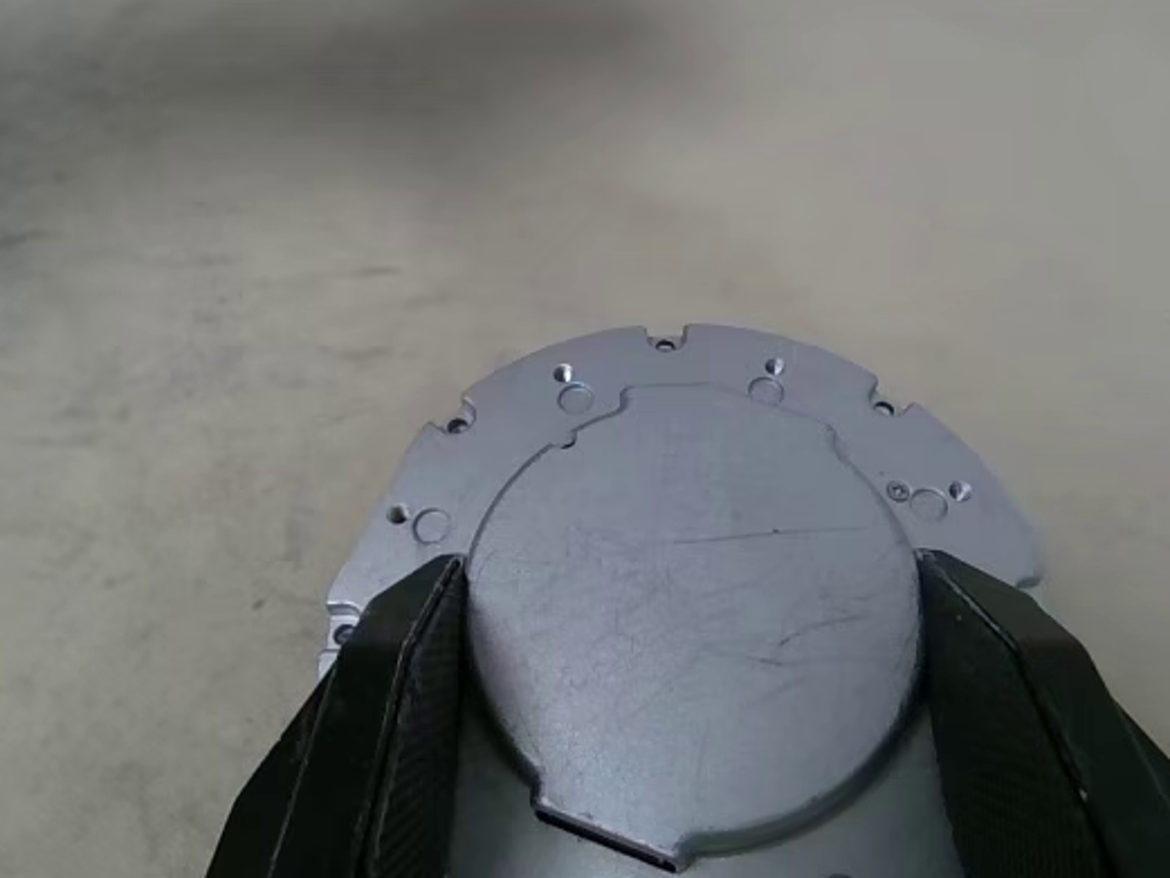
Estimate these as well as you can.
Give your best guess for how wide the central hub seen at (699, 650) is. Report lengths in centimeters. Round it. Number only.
5
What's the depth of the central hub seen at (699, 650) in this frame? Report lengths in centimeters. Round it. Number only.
10
